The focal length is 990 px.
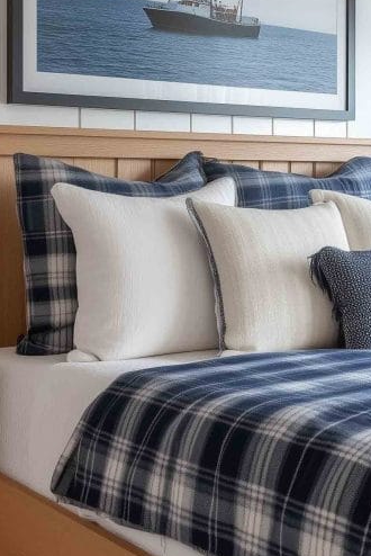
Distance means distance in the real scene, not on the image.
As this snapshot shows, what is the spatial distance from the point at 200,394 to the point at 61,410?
416 millimetres

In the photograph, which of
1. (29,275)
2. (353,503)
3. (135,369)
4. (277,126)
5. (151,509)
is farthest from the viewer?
(277,126)

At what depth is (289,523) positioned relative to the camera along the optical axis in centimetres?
149

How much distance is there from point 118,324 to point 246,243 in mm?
359

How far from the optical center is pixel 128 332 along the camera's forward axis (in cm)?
228

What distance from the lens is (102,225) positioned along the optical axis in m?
2.32

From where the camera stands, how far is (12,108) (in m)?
2.70

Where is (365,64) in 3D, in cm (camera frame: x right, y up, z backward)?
(64, 76, -348)

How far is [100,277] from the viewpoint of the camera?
2.31 meters

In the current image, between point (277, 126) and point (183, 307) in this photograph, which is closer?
point (183, 307)

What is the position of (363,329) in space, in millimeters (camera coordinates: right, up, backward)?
(407, -117, -2246)

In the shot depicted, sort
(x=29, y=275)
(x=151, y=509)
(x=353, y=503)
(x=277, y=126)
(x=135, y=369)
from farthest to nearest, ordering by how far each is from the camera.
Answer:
1. (x=277, y=126)
2. (x=29, y=275)
3. (x=135, y=369)
4. (x=151, y=509)
5. (x=353, y=503)

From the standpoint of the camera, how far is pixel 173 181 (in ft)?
8.93

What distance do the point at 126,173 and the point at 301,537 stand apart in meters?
1.59

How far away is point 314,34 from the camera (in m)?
3.29

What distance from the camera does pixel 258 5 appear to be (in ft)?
10.3

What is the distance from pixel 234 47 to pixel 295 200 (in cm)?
62

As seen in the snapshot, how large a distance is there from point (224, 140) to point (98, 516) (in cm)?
145

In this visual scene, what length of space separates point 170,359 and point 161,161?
0.82 metres

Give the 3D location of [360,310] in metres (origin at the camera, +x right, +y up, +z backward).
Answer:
(0.40, -0.07, -2.26)

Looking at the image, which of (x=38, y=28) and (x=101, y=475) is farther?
(x=38, y=28)

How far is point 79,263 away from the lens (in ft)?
7.76
